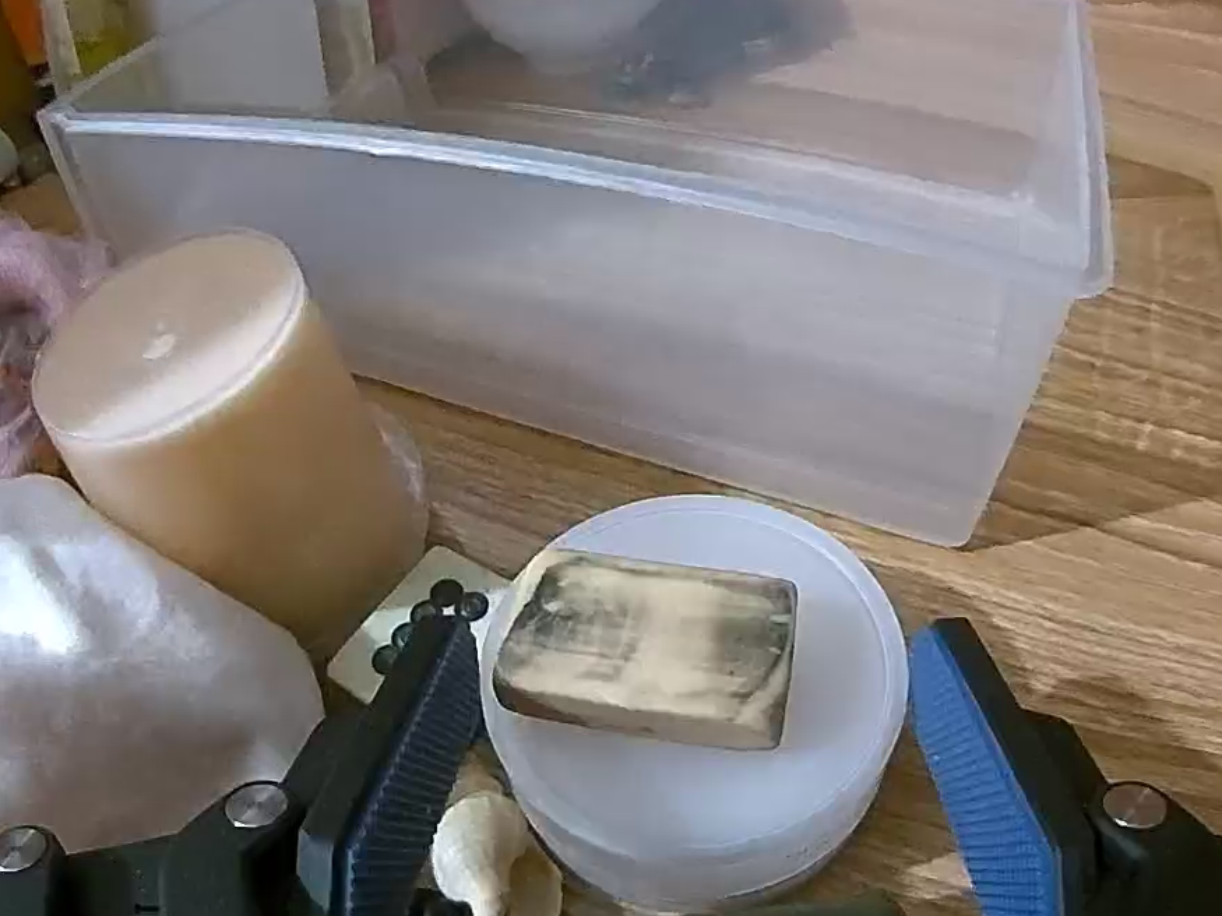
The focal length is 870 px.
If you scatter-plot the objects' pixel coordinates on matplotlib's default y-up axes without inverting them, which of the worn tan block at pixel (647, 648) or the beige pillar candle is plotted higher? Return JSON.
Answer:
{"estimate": "the worn tan block"}
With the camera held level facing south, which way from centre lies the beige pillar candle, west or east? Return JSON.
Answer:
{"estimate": "east"}
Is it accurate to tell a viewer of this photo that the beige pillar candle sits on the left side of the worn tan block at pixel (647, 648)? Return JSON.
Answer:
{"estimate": "yes"}
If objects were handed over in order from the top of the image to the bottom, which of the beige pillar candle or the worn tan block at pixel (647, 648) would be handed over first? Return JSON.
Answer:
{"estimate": "the beige pillar candle"}
